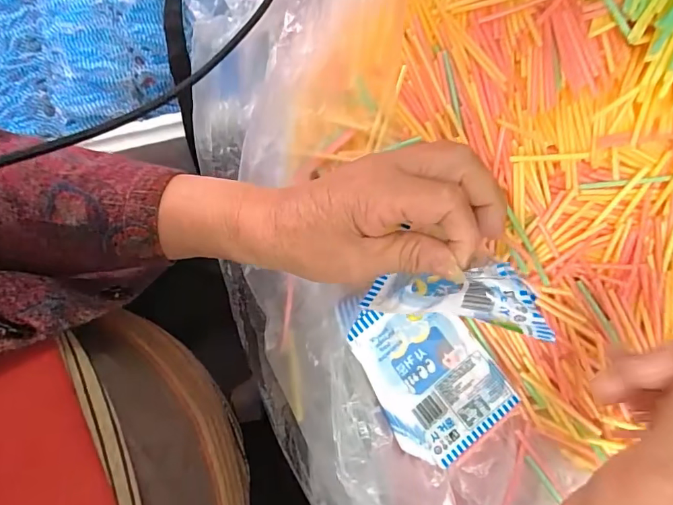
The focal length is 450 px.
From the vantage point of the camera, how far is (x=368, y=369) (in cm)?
28.7

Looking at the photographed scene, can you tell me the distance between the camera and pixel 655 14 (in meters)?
0.27

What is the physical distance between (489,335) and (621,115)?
16.8cm

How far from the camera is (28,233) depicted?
25.5 centimetres

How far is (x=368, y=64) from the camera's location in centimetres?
29.6

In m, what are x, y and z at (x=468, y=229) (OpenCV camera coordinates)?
(0.063, -0.011, 0.215)

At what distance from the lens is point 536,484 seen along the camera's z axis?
29.4cm

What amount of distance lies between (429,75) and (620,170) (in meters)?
0.15

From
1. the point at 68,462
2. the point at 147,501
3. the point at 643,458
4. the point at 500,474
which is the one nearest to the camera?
the point at 643,458

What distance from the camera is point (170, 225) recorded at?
0.828 ft

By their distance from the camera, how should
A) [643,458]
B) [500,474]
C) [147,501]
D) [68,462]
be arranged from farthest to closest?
[500,474] → [147,501] → [68,462] → [643,458]

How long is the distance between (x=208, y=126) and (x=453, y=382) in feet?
0.80

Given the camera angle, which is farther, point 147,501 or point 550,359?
point 550,359

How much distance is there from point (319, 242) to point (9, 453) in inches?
6.34

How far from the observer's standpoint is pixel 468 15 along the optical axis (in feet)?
1.02

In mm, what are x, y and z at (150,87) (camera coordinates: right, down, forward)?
(-204, -180, 491)

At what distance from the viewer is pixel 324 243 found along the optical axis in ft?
0.74

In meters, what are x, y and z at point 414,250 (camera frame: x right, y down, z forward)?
(0.040, -0.001, 0.231)

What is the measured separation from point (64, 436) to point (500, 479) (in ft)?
0.83

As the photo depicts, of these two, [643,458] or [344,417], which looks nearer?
[643,458]

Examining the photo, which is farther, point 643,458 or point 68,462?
point 68,462

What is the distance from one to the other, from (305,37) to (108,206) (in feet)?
0.48

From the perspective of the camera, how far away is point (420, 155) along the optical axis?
228 mm
